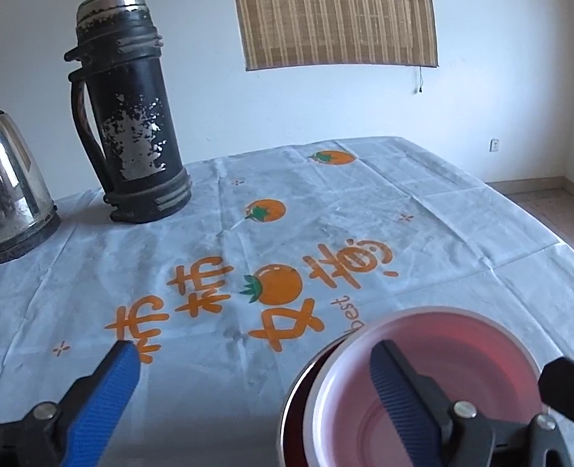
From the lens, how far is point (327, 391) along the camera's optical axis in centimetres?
13.6

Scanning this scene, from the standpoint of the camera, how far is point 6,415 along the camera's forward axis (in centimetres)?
15.6

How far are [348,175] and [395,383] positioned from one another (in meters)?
0.445

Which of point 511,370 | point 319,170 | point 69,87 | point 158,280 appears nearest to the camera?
point 511,370

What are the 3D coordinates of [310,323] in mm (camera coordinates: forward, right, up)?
(249, 20, -72)

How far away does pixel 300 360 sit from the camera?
21.9cm

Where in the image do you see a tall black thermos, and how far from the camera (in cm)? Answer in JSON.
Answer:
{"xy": [128, 107], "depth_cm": 34.6}

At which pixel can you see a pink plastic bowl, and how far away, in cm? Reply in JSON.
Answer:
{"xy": [472, 360], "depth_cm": 14.1}

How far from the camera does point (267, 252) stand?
1.104 ft

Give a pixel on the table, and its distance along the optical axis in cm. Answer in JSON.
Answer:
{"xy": [445, 224], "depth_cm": 36.2}

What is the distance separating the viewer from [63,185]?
1.568 m

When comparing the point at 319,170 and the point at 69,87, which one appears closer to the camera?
the point at 319,170

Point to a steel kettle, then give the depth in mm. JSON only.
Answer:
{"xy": [2, 187], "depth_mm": 347}

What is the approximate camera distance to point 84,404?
66 millimetres

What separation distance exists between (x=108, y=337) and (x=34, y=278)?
0.196 metres

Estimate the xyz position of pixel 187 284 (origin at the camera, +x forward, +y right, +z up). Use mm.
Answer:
(299, -97, -49)

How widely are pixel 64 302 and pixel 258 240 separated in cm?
23.1

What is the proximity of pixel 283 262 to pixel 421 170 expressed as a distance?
0.334 meters

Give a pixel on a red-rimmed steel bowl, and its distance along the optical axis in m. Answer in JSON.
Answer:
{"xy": [297, 428], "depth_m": 0.121}

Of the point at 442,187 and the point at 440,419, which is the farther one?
the point at 442,187

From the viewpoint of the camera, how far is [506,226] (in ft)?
1.149

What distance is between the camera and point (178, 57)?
1.396 metres
